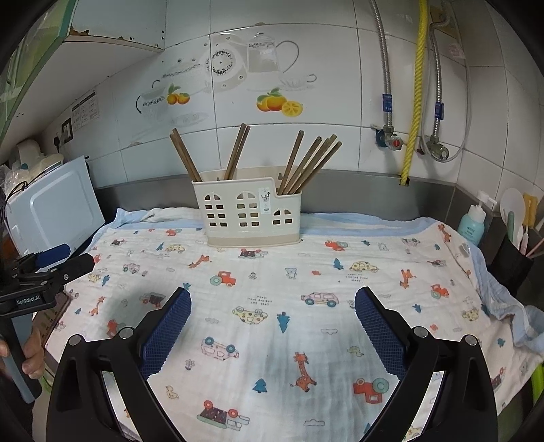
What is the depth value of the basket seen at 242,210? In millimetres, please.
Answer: 372 mm
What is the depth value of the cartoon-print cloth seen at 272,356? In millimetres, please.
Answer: 225 mm
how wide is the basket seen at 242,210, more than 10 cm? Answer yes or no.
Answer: Yes
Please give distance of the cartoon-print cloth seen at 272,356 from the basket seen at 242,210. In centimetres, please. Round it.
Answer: 25 cm
